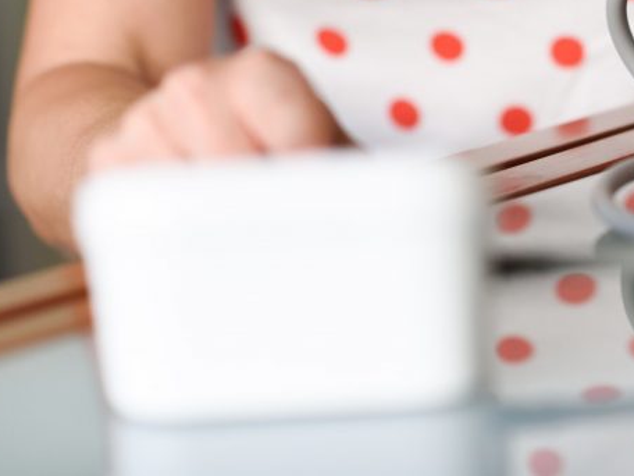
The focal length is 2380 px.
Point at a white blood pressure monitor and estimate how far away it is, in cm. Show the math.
Location: (285, 286)
Opposite edges: (92, 291), (483, 280)
Size in the image = sqrt((483 - 92)^2 + (291 - 280)^2) = 391 px
True size: about 12.4 cm
Distance = focal length * true size / size in the image = 2380 * 12.4 / 391 = 75.5 cm
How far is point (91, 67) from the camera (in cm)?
138.8
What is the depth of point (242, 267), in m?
0.75
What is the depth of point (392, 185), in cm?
74.0
